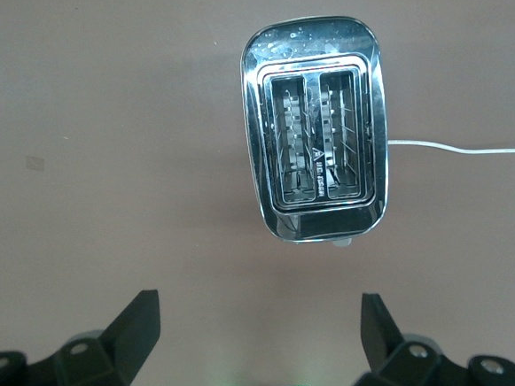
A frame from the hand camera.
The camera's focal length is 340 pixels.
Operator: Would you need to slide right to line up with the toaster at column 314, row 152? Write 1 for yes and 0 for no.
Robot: 1
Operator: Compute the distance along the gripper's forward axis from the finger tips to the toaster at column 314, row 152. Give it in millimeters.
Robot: around 227 mm
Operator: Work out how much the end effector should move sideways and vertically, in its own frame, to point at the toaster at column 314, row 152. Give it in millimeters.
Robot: 44 mm to the right, 60 mm up
